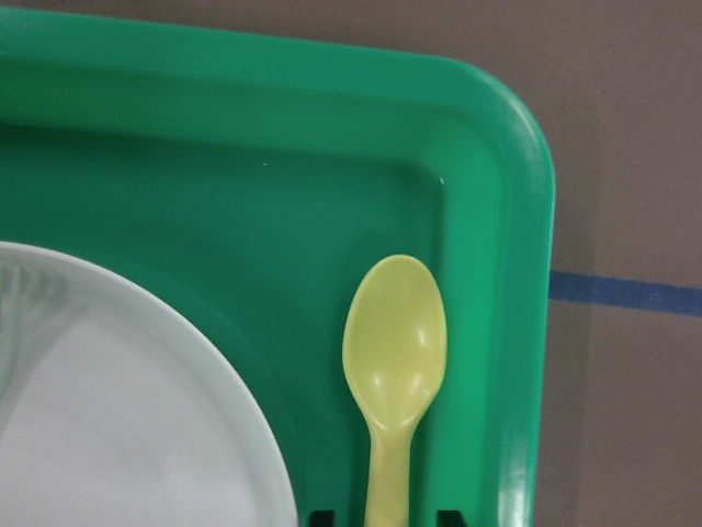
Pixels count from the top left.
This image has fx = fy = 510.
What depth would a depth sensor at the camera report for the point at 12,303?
Approx. 162 millimetres
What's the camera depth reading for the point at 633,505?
Approx. 182 millimetres
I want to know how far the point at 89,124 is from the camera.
Approx. 168 millimetres
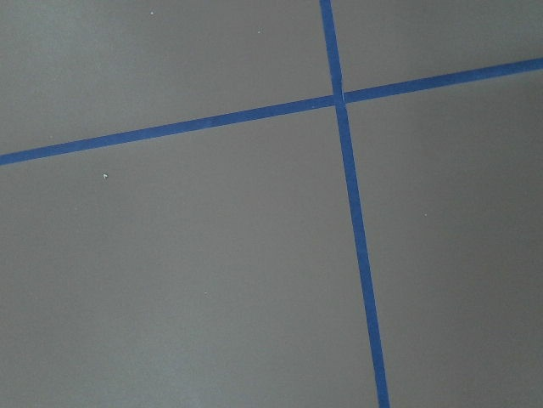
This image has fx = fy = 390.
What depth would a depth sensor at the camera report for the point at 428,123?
Approx. 351 millimetres
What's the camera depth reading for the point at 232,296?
Approx. 378 millimetres
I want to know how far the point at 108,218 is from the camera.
Approx. 387 millimetres
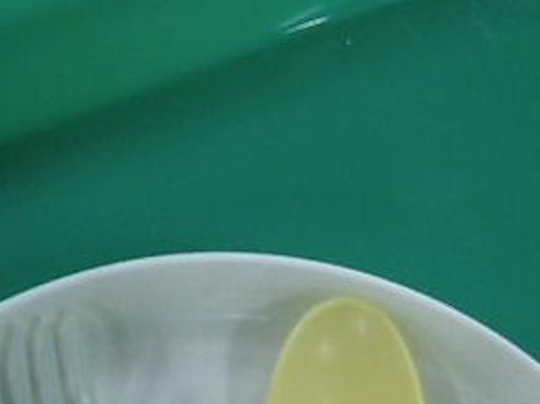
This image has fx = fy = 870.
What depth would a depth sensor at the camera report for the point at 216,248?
Approx. 187 millimetres
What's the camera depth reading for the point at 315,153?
Approx. 193 millimetres
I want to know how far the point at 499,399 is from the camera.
Approx. 176 millimetres
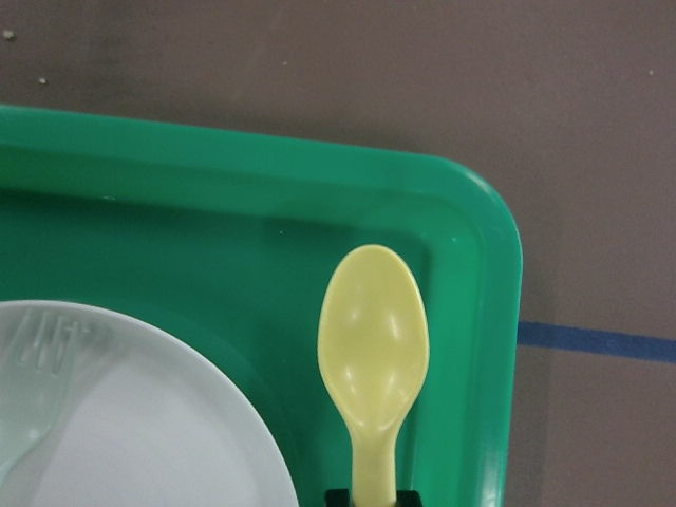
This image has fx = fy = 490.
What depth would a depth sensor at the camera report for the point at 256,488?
Approx. 186 millimetres
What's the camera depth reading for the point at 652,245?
Approx. 210 millimetres
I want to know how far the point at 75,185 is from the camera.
Approx. 187 millimetres
